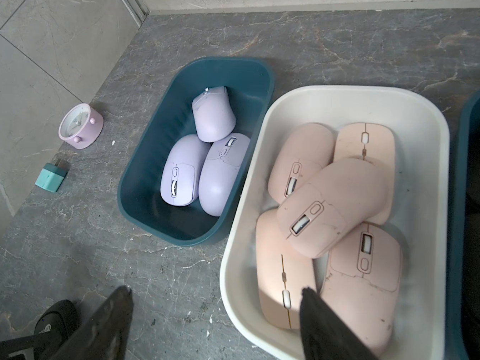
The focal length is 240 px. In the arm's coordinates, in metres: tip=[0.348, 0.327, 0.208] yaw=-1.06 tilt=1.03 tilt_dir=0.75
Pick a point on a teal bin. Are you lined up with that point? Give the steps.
Teal bin: at (183, 226)
Where the gripper would land, going straight down: (280, 305)
Error right in the image ≈ -0.123 m
Error up in the image ≈ 0.088 m
Image right, in the arm's axes = (cos(yaw), sin(yaw)) = (cos(-1.06), sin(-1.06)) = (0.489, -0.872)
Image up, in the arm's axes = (-sin(yaw), cos(yaw)) = (0.872, 0.489)
Move = error right × image right + error up × image up = -0.123 × (0.489, -0.872) + 0.088 × (0.872, 0.489) = (0.017, 0.150) m
Goal = tip + move = (0.348, 0.327) + (0.017, 0.150) = (0.365, 0.477) m
Distance to move = √(0.017² + 0.150²) = 0.151 m
Lined up (within 0.02 m)? 0.151 ≥ 0.02, so no
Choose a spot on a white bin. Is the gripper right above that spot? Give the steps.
White bin: at (336, 106)
Where the gripper would land, going straight down: (280, 305)
Error right in the image ≈ 0.087 m
Error up in the image ≈ 0.183 m
Image right, in the arm's axes = (cos(yaw), sin(yaw)) = (cos(-1.06), sin(-1.06)) = (0.489, -0.872)
Image up, in the arm's axes = (-sin(yaw), cos(yaw)) = (0.872, 0.489)
Move = error right × image right + error up × image up = 0.087 × (0.489, -0.872) + 0.183 × (0.872, 0.489) = (0.202, 0.014) m
Goal = tip + move = (0.348, 0.327) + (0.202, 0.014) = (0.550, 0.341) m
Distance to move = √(0.202² + 0.014²) = 0.202 m
Lined up (within 0.02 m)? 0.202 ≥ 0.02, so no
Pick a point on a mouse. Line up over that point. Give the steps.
Mouse: at (305, 154)
Where the gripper would land, going straight down: (280, 305)
Error right in the image ≈ 0.046 m
Error up in the image ≈ 0.139 m
Image right, in the arm's axes = (cos(yaw), sin(yaw)) = (cos(-1.06), sin(-1.06)) = (0.489, -0.872)
Image up, in the arm's axes = (-sin(yaw), cos(yaw)) = (0.872, 0.489)
Move = error right × image right + error up × image up = 0.046 × (0.489, -0.872) + 0.139 × (0.872, 0.489) = (0.144, 0.028) m
Goal = tip + move = (0.348, 0.327) + (0.144, 0.028) = (0.492, 0.355) m
Distance to move = √(0.144² + 0.028²) = 0.147 m
Lined up before moving (within 0.02 m)? 0.147 ≥ 0.02, so no
